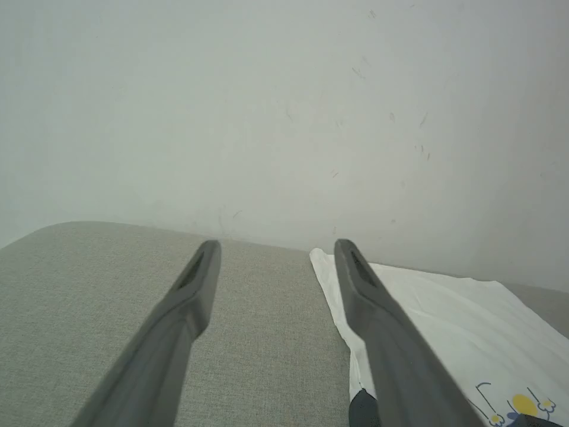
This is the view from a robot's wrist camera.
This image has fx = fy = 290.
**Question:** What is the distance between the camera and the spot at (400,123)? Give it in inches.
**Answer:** The camera is 22.8 in from the spot at (400,123).

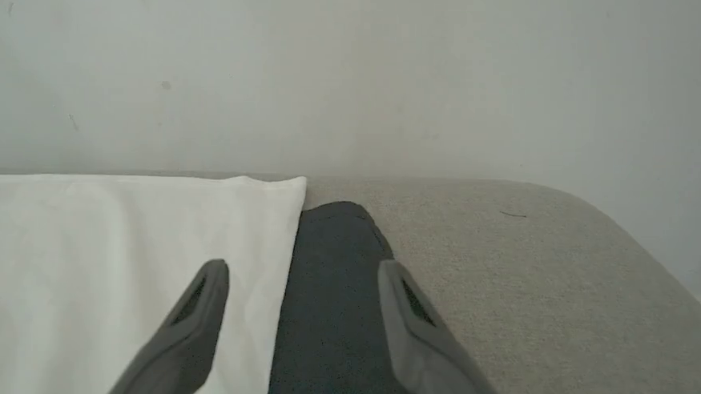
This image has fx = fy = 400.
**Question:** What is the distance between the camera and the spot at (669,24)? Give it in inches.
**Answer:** The camera is 17.6 in from the spot at (669,24).

